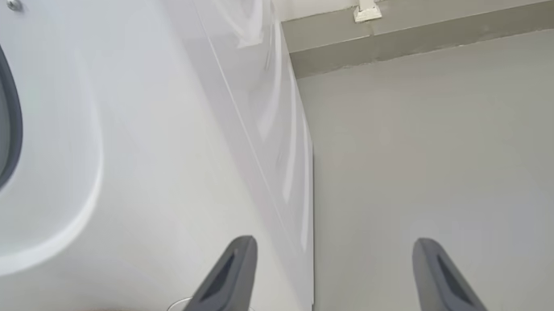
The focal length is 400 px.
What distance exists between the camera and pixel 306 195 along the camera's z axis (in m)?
0.59

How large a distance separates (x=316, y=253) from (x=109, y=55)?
41.5 cm

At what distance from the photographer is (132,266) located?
401 mm

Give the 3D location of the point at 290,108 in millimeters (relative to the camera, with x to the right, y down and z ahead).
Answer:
(20, -69, 597)

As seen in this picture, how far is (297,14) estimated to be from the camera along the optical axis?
3.707 feet

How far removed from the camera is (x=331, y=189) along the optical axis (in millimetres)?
690

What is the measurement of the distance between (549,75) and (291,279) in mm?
712

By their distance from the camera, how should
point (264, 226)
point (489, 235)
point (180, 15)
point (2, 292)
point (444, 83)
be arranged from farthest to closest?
point (444, 83)
point (489, 235)
point (2, 292)
point (264, 226)
point (180, 15)

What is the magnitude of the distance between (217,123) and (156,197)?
93 millimetres

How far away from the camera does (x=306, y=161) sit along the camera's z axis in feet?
2.16

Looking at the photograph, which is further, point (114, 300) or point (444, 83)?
point (444, 83)

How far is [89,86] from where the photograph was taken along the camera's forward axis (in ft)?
0.93

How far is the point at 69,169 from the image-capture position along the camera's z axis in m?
0.35

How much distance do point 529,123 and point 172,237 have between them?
0.64 m

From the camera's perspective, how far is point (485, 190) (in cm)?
58.6

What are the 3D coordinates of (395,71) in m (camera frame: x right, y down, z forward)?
(0.284, -0.201, 0.956)

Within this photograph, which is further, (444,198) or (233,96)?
(444,198)

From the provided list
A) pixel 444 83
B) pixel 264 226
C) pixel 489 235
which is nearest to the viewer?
pixel 264 226

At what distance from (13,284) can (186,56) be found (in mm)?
333

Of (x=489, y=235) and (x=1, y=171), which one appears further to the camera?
(x=489, y=235)

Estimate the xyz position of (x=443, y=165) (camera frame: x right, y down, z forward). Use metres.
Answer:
(0.280, 0.017, 0.655)

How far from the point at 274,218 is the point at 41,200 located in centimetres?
20.5

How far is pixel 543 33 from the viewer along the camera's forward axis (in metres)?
0.91
